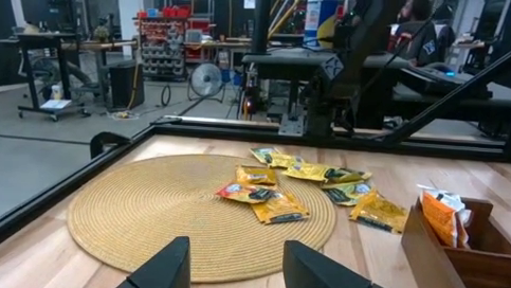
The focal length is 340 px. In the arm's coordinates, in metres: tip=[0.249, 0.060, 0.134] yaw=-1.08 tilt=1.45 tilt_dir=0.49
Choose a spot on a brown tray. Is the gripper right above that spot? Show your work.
Brown tray: pixel (480, 286)
Where the gripper would land: below the picture
Gap right in the picture ≈ 0.236 m
Gap up in the picture ≈ 0.152 m
Picture right, in the arm's axes = (cos(yaw), sin(yaw)) = (cos(-1.08), sin(-1.08)) = (0.471, -0.882)
Picture up, in the arm's axes = (-sin(yaw), cos(yaw)) = (0.882, 0.471)
Move = gap right × picture right + gap up × picture up = 0.236 × (0.471, -0.882) + 0.152 × (0.882, 0.471) = (0.245, -0.137) m
Target = tip + move = (0.249, 0.060) + (0.245, -0.137) = (0.494, -0.077) m
Length of the move = √(0.245² + (-0.137)²) = 0.281 m
Lined up (within 0.02 m)? 0.281 ≥ 0.02, so no
